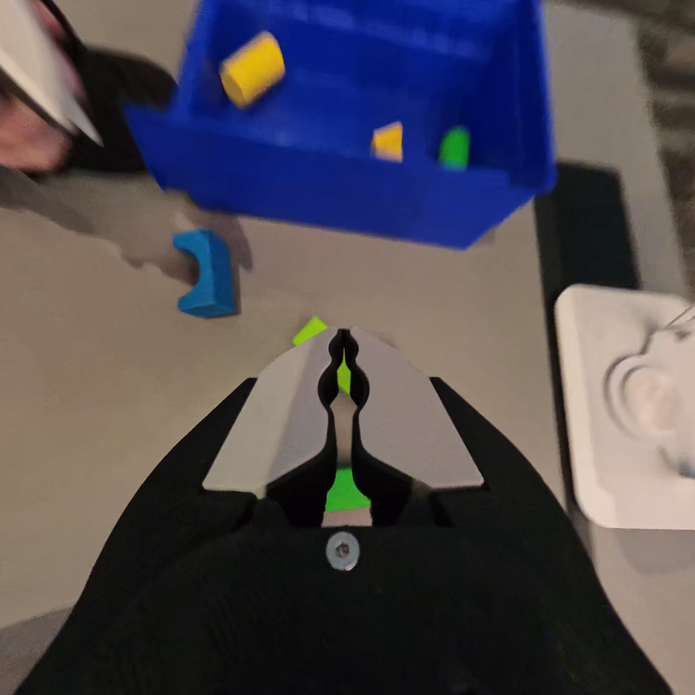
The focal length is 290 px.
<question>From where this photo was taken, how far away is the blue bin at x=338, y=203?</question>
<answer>24.3 centimeters</answer>
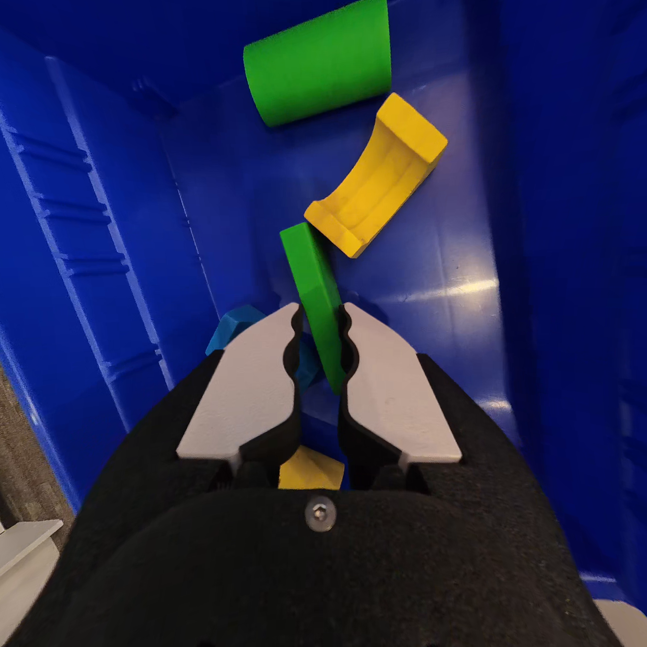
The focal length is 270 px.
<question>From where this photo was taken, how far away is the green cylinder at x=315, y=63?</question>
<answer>11.3 centimeters</answer>
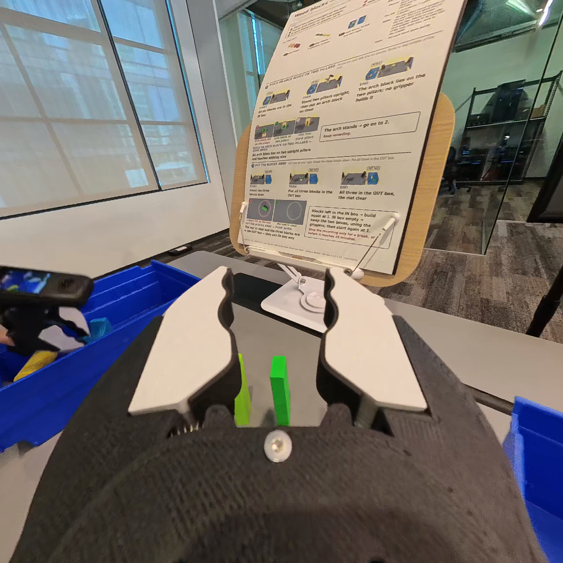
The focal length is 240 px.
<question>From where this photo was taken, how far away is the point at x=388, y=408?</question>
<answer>6.2 centimeters</answer>
